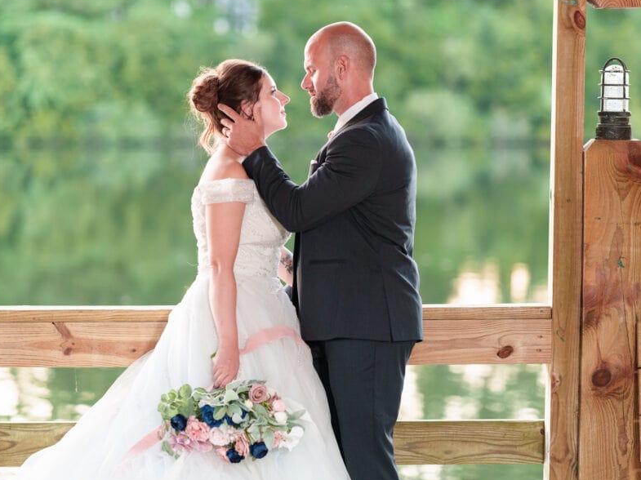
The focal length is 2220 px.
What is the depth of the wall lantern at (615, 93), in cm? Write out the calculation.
Endpoints: (613, 57), (613, 140)
Real span ≈ 22.4 cm
Span in the image = 140 - 57 = 83 px
Distance from the camera = focal length · real span / span in the image = 2220 · 22.4 / 83 = 599.1 cm
